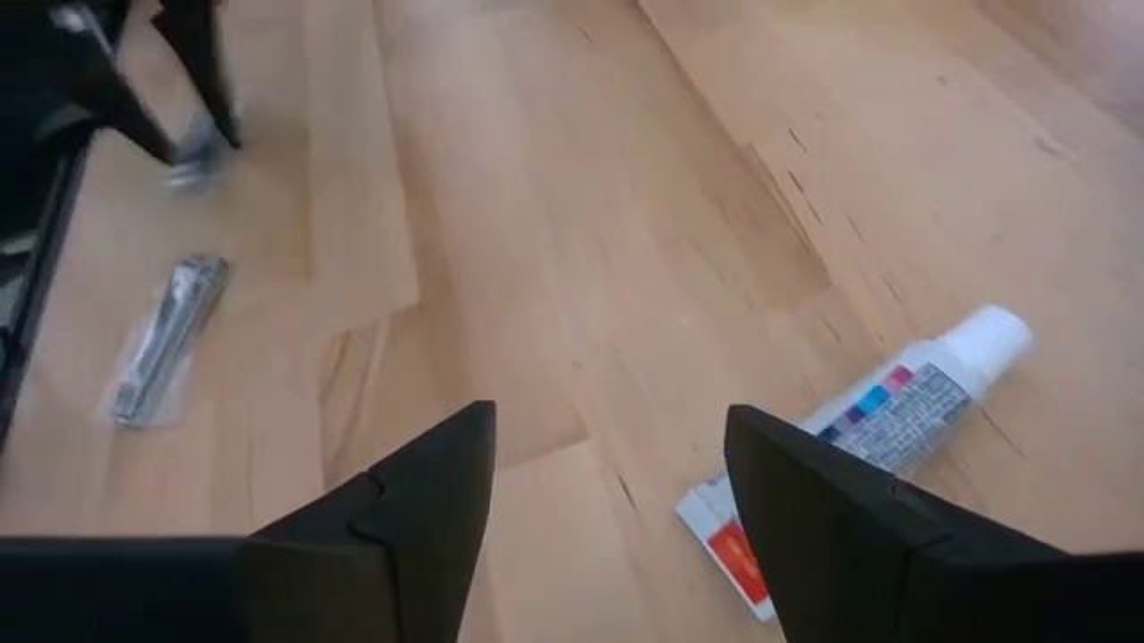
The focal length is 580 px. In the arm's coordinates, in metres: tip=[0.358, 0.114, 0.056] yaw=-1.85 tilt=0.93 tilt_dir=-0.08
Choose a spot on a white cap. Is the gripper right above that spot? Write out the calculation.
White cap: at (991, 338)
Where the gripper would land: (668, 511)
Gap right in the image ≈ 0.090 m
Gap up in the image ≈ 0.035 m
Image right, in the arm's axes = (cos(yaw), sin(yaw)) = (cos(-1.85), sin(-1.85)) = (-0.276, -0.961)
Image up, in the arm's axes = (-sin(yaw), cos(yaw)) = (0.961, -0.276)
Move = gap right · image right + gap up · image up = 0.090 · (-0.276, -0.961) + 0.035 · (0.961, -0.276) = (0.009, -0.096) m
Target = tip + move = (0.358, 0.114) + (0.009, -0.096) = (0.367, 0.018) m
Distance to move = √(0.009² + (-0.096)²) = 0.096 m
Lined up (within 0.02 m)? 0.096 ≥ 0.02, so no
